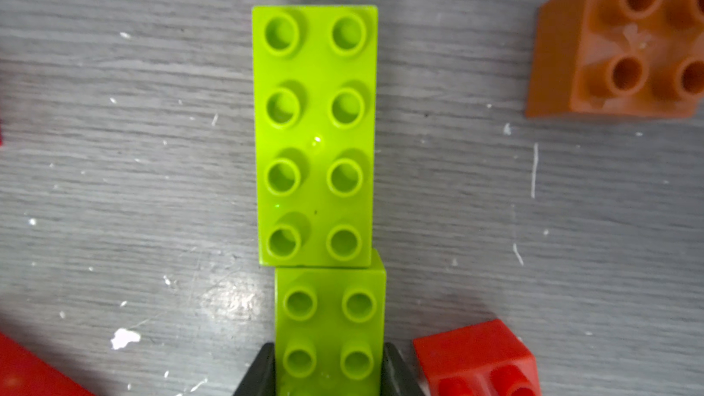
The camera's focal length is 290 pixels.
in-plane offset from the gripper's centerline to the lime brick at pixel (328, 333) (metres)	0.002 left, then 0.020 up
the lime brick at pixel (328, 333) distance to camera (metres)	0.079
